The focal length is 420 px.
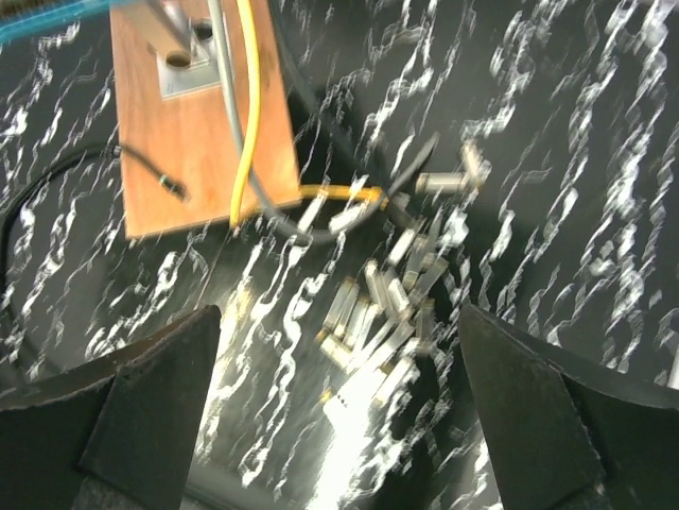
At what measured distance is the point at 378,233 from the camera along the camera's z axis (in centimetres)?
48.5

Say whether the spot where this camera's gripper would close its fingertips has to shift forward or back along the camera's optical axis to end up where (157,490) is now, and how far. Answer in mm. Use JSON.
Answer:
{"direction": "back", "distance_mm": 51}

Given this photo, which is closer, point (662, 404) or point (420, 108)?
point (662, 404)

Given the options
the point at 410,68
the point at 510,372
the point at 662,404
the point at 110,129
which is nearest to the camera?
the point at 662,404

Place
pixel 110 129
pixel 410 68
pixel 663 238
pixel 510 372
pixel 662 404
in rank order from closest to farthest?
pixel 662 404
pixel 510 372
pixel 663 238
pixel 410 68
pixel 110 129

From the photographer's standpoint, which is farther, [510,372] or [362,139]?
[362,139]

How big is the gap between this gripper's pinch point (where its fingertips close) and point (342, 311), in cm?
31.7

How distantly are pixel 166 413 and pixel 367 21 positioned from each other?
558mm

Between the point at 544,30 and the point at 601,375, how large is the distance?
555 mm

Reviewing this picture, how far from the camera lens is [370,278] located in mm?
466

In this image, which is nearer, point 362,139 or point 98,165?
point 362,139

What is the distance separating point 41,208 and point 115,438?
0.592 metres

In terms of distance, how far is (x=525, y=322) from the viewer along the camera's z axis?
45.0cm

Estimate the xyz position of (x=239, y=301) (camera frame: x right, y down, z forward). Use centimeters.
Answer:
(-12.3, 4.9, 49.1)

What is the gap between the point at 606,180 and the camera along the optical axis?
46.5 cm

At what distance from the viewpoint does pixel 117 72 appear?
0.551 metres

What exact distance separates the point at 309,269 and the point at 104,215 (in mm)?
280

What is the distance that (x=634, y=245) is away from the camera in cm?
45.0

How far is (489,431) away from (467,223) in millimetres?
379

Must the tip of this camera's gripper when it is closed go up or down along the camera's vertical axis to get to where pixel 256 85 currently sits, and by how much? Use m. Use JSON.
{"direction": "up", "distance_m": 0.107}

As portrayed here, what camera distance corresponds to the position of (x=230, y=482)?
0.459m

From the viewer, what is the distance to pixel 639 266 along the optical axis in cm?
44.6

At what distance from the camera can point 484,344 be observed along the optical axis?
0.123 metres

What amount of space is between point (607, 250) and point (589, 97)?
0.183 meters

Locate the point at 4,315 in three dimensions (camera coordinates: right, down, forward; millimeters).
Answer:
(-432, 71, 523)

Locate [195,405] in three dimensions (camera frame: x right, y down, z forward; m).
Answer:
(-0.045, 0.044, 0.125)

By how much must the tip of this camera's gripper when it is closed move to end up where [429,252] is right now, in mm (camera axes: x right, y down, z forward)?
(98, -27, 318)
